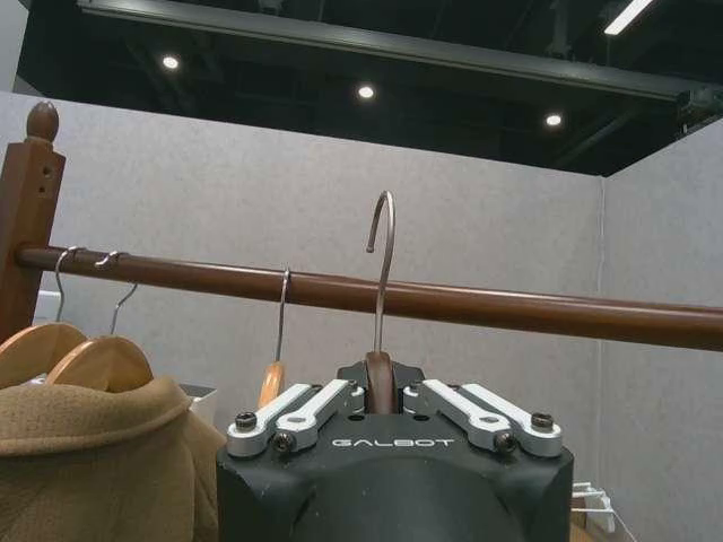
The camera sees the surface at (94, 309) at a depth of 176 cm.
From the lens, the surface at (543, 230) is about 201 cm away.
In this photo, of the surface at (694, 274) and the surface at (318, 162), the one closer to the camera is the surface at (694, 274).
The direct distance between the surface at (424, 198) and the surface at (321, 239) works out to 49 cm.
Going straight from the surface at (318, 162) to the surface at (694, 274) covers 149 cm.
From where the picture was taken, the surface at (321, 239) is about 194 cm away.
